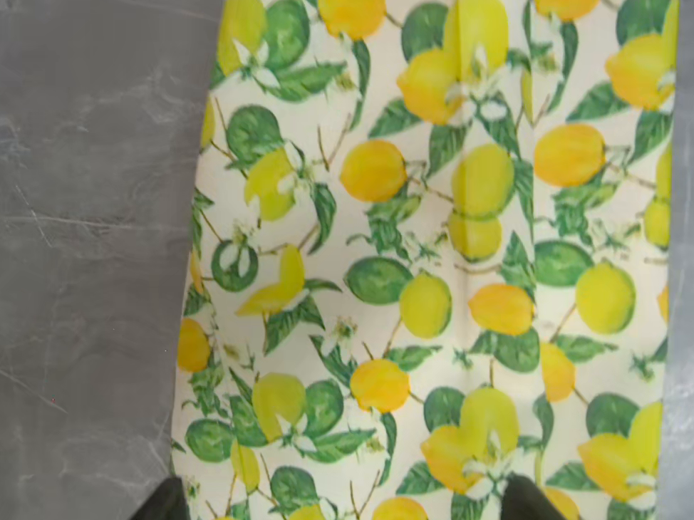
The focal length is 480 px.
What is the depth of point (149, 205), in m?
0.245
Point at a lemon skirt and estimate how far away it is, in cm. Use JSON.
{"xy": [423, 331], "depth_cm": 18.2}
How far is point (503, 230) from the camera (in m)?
0.166
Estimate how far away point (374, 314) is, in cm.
18.3
